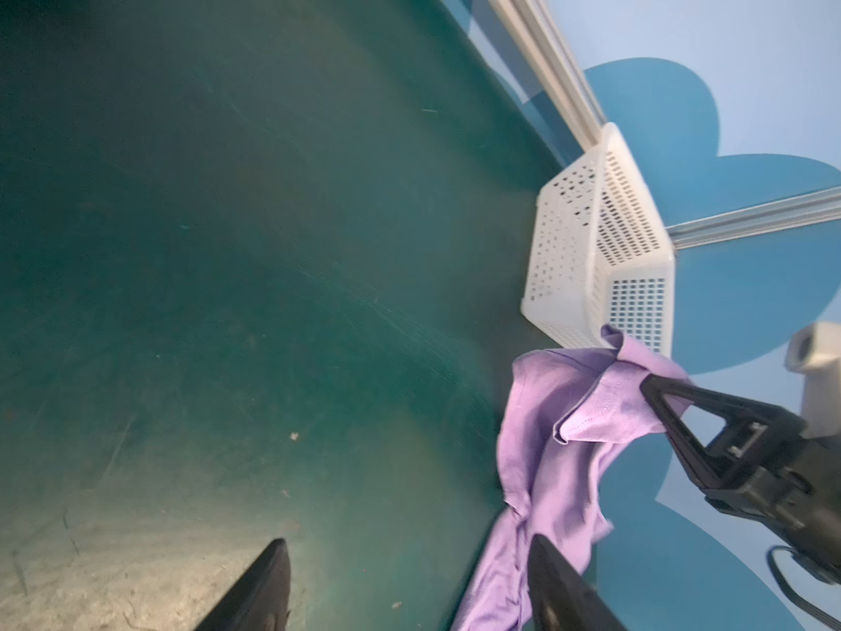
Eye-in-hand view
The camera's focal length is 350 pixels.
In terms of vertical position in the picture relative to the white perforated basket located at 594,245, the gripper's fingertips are further down.
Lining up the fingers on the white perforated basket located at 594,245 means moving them 20.4 centimetres to the right and 0.2 centimetres up.
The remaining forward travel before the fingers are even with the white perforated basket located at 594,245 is 31.9 centimetres.
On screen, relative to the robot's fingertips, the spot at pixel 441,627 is lower.
